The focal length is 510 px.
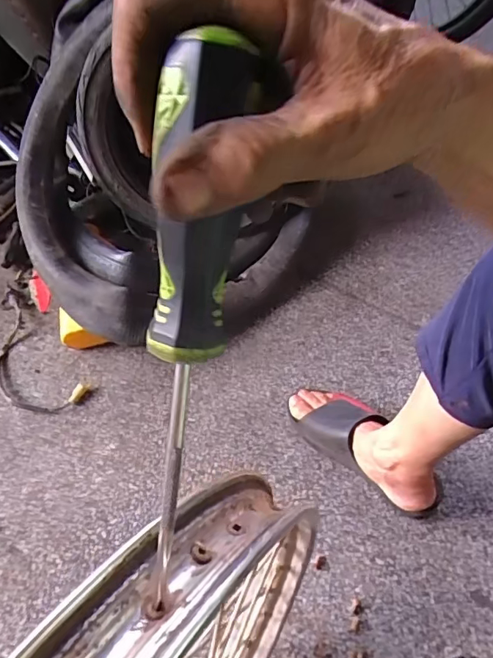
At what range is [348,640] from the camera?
59.5 centimetres

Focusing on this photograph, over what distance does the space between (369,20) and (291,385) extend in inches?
26.50

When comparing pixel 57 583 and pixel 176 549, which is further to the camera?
pixel 57 583

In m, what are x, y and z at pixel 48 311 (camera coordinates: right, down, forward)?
(-0.345, -0.031, 0.879)

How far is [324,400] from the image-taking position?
2.407 feet

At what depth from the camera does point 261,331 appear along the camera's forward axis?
86.5 cm

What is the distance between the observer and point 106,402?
0.772m

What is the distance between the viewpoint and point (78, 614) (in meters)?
0.209

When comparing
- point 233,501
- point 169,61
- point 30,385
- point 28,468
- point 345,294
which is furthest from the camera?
point 345,294

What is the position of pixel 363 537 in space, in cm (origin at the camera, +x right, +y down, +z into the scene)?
(15.4, 27.5, 66.5)

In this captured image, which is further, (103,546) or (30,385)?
(30,385)

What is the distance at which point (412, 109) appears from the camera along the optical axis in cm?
16.2

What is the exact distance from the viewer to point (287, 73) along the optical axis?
15.6 centimetres

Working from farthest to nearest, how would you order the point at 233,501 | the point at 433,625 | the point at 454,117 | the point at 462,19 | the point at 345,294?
the point at 462,19 → the point at 345,294 → the point at 433,625 → the point at 233,501 → the point at 454,117

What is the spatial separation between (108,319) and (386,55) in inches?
26.16

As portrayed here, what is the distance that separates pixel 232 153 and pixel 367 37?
0.057m

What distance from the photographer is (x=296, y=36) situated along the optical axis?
0.494 feet

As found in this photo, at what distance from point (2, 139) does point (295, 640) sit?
108.2 cm

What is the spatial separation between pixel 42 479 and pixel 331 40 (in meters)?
0.697

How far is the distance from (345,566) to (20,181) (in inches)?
30.24

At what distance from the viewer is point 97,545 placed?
65.1 cm

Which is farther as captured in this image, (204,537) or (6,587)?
(6,587)

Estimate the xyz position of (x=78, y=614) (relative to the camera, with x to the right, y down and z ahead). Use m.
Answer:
(-0.070, 0.118, 0.209)
